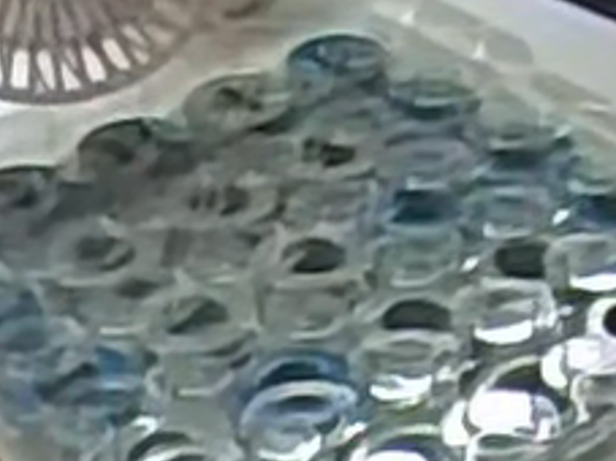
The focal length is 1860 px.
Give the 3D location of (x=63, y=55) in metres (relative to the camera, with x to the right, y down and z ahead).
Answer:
(-0.096, -0.069, 0.756)

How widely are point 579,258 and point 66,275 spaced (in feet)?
0.607

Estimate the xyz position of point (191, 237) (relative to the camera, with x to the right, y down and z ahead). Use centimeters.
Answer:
(-4.3, 0.3, 70.2)

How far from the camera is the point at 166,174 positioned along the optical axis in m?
0.733

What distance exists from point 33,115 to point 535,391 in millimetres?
256

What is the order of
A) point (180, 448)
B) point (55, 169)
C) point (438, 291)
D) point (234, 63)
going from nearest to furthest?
1. point (180, 448)
2. point (438, 291)
3. point (55, 169)
4. point (234, 63)

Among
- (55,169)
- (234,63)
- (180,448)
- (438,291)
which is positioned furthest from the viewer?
(234,63)

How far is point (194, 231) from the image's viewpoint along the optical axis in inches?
27.69

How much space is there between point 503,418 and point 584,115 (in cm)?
19.3

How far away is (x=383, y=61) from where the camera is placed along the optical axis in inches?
31.84

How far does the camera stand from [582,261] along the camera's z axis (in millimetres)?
667

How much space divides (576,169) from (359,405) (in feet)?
0.539

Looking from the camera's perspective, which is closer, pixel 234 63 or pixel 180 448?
pixel 180 448

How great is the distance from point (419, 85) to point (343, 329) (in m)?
0.173

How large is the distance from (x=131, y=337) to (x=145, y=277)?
37mm

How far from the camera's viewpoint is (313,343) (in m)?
0.637

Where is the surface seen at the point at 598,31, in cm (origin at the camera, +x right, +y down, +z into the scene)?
(13.4, -9.3, 85.7)

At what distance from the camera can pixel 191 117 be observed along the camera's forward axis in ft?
2.597

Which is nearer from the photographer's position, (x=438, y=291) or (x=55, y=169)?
(x=438, y=291)

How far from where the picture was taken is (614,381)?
1.988 feet

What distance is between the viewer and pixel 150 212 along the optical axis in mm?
716

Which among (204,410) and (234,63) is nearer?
(204,410)

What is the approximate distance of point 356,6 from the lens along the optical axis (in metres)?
0.860
